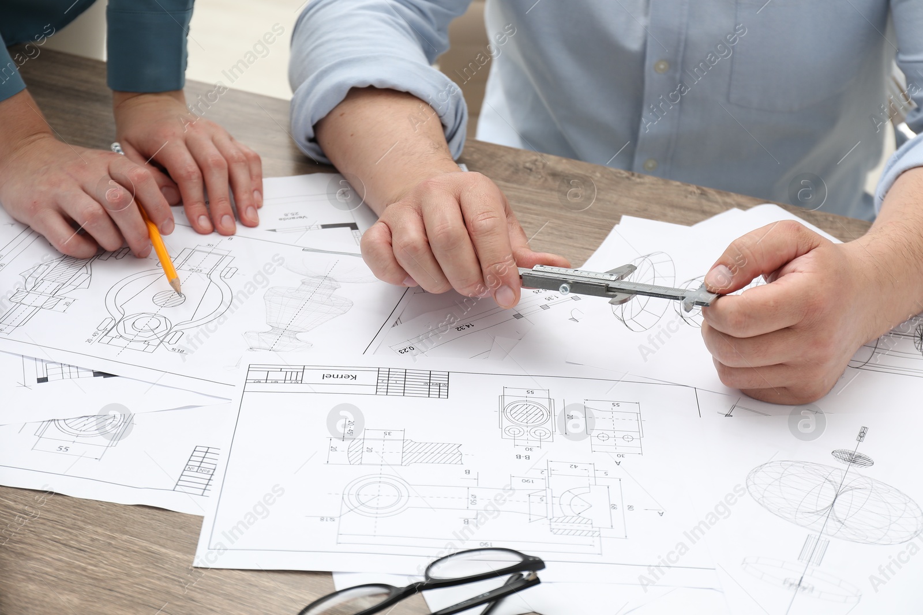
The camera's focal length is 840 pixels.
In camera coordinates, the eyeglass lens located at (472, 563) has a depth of 19.2 inches.
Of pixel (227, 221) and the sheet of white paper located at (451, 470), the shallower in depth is the sheet of white paper located at (451, 470).
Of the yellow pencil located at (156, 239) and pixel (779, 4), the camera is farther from pixel (779, 4).
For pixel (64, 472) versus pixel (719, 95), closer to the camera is pixel (64, 472).
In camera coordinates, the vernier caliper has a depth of 22.9 inches.
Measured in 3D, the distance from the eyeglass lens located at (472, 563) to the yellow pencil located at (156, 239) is 14.5 inches.
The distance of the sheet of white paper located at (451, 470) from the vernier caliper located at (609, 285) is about 6.7 inches.
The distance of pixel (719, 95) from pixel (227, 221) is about 20.9 inches.
